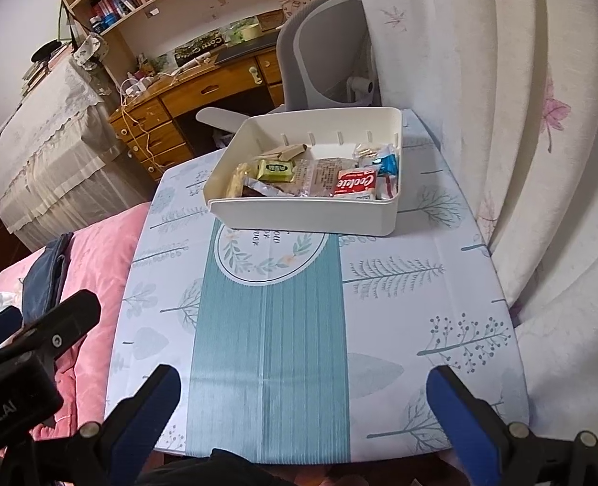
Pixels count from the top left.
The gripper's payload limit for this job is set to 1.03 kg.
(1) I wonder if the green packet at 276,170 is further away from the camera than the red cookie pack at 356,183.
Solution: Yep
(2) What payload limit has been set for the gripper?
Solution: The payload limit is 1.03 kg.
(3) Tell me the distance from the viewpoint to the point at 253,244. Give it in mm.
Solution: Around 483 millimeters
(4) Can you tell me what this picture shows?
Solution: A white bin of packaged snacks sits on a table with a leaf-patterned cloth, with a gray chair, a wooden desk, a pink-covered surface and a pale curtain around it, and black and blue gripper parts in the foreground.
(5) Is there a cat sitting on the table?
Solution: No, there isn't.
